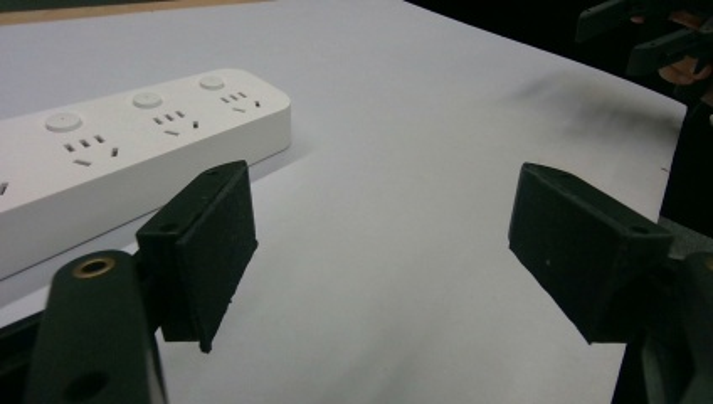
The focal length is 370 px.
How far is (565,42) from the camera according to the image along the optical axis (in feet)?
2.025

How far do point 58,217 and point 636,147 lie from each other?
43.1 cm

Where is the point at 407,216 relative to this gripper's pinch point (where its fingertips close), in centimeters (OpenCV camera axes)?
(2.0, 0.6, 10.6)

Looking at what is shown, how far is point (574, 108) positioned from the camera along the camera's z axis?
38.7 cm

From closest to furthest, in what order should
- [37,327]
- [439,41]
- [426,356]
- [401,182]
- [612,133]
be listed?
[37,327] → [426,356] → [401,182] → [612,133] → [439,41]

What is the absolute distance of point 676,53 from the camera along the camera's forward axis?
0.271 meters

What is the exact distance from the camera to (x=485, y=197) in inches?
9.53

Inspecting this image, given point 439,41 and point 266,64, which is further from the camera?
point 439,41

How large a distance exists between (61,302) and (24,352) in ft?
0.043

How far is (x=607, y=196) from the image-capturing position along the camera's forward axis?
0.281 ft

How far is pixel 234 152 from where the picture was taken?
21.1cm

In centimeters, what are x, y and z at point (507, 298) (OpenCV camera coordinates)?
(7.4, 4.8, 18.0)

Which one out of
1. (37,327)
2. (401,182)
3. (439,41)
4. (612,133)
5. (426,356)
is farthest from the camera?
(439,41)

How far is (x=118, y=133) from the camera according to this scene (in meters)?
0.182

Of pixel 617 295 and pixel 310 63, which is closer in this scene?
pixel 617 295

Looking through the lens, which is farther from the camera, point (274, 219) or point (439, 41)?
point (439, 41)

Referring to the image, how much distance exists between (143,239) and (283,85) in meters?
0.284

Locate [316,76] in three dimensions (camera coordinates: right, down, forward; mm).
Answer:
(-39, -122, 355)

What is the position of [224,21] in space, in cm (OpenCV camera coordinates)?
(-16.0, -22.0, 44.0)

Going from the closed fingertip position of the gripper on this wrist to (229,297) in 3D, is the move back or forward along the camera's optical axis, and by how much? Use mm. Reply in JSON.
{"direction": "back", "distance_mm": 21}

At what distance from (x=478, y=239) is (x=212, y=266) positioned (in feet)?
0.537

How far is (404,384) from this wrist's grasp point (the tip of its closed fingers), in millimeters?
75

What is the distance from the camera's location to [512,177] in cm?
26.6

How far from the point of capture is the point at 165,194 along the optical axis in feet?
0.615

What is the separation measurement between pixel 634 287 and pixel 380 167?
0.187 meters

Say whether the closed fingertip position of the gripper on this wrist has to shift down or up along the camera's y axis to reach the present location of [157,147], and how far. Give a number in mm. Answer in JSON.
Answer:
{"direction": "up", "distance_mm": 29}
